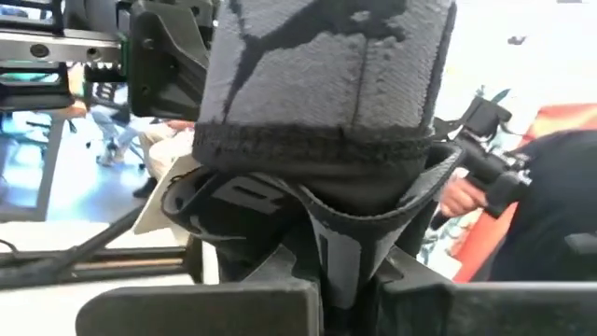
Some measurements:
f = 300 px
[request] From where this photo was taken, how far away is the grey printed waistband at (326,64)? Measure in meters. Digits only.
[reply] 0.059
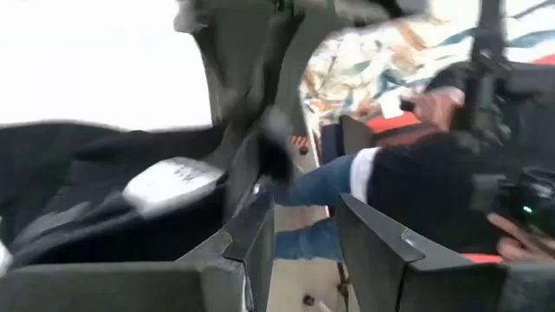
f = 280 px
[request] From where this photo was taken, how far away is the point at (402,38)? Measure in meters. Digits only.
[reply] 2.080
